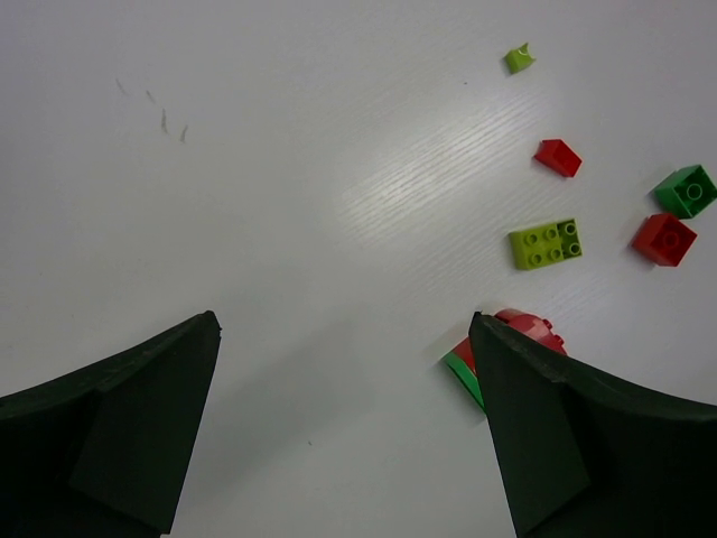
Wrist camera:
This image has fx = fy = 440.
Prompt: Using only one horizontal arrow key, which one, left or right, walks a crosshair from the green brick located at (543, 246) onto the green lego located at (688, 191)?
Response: right

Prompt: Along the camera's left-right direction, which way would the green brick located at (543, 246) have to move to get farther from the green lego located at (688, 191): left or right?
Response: left

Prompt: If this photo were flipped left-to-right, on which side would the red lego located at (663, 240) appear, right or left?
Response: left

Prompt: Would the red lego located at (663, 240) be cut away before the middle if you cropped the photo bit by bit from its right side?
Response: yes

